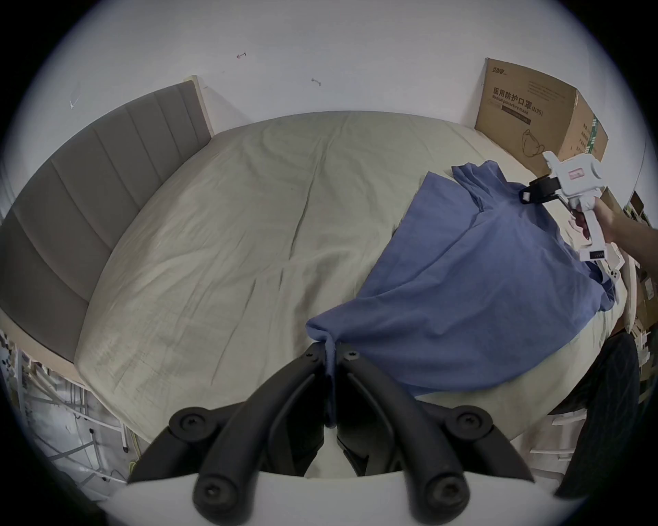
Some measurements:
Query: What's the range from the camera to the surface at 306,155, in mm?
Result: 426 mm
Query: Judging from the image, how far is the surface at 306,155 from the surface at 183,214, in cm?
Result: 32 cm
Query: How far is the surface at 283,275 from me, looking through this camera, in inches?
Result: 9 in
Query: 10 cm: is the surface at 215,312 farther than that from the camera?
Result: yes
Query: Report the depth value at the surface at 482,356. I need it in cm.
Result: 14 cm
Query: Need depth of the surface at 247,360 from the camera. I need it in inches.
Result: 7 in
